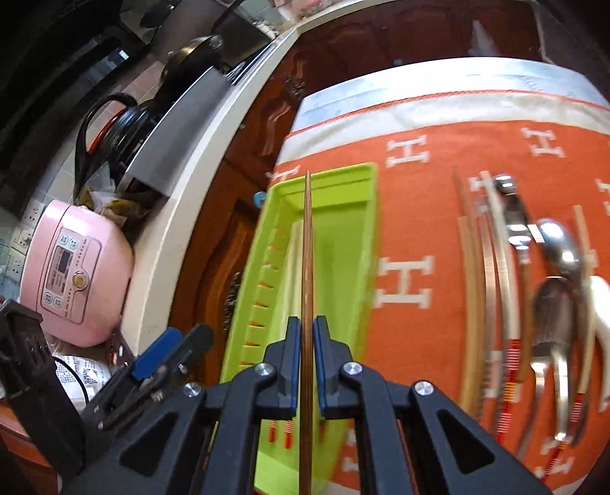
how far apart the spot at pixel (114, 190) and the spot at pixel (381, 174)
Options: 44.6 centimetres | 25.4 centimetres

44.6 centimetres

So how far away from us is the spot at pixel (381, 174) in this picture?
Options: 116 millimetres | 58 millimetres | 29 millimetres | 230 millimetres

230 millimetres

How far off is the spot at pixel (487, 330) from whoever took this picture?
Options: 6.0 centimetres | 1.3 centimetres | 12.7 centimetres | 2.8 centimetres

12.7 centimetres

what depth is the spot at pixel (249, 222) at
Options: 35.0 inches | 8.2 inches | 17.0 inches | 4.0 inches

17.0 inches

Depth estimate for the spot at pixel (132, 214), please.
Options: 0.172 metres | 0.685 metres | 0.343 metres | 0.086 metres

0.343 metres

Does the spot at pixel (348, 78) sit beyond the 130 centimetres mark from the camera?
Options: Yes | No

No

